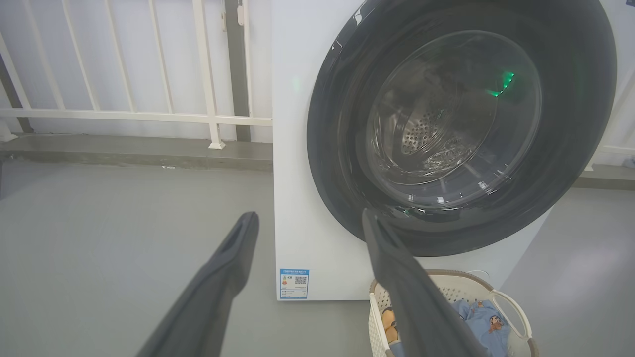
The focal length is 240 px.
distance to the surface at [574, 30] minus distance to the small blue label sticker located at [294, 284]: -26 cm
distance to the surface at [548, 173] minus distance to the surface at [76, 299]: -16 cm
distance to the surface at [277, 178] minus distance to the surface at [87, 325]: -9 cm
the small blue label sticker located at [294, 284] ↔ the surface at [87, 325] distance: 48 cm
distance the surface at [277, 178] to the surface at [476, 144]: 39 cm
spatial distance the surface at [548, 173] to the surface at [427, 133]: 22 cm
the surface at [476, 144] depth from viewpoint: 47 cm
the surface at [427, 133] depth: 46 cm
